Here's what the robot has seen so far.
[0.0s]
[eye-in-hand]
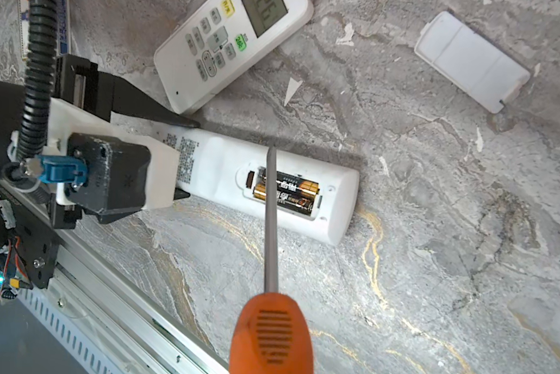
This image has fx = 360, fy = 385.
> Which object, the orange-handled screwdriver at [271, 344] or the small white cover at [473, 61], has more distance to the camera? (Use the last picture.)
Farther: the small white cover
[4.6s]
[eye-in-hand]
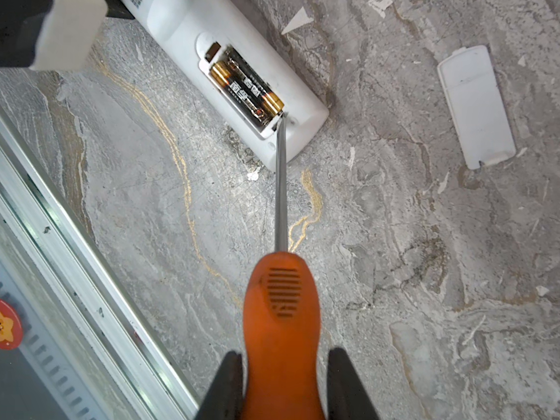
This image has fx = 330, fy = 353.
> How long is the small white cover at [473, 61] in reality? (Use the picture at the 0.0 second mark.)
That's around 6.2 centimeters.
